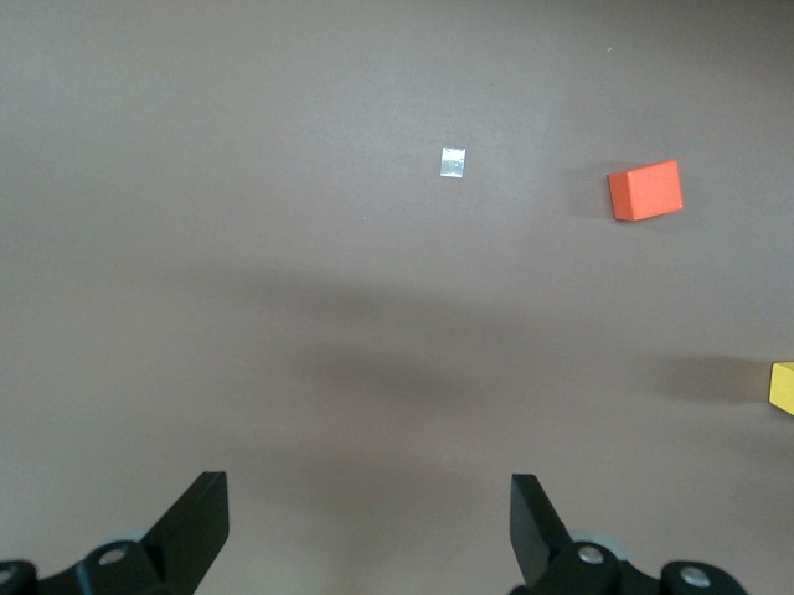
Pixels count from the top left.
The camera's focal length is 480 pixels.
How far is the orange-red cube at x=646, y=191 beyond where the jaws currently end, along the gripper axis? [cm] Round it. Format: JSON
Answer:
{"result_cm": 32}
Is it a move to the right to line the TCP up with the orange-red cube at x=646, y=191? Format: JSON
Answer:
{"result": true}
